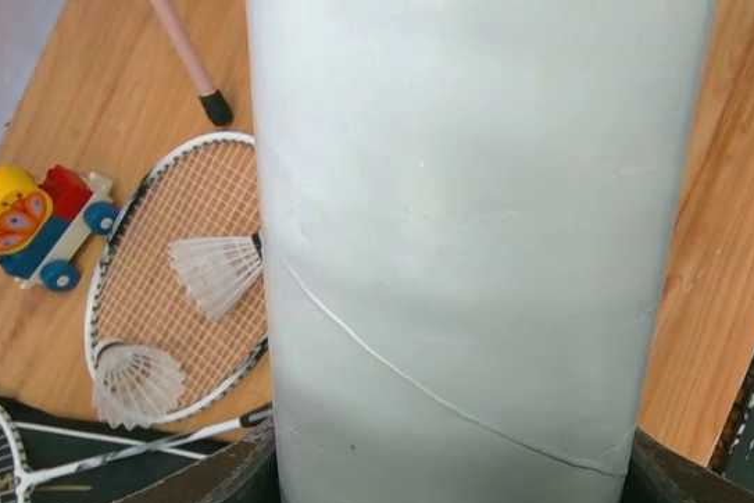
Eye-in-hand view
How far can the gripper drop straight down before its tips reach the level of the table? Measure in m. About 0.228 m.
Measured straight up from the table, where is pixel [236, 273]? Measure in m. About 0.035 m.
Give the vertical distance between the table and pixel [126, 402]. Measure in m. About 0.033 m.
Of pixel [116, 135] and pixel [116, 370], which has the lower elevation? Pixel [116, 135].
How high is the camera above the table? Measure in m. About 0.369 m.
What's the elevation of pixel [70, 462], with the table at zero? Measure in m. About 0.016 m.
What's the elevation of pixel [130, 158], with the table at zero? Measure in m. About 0.000 m.
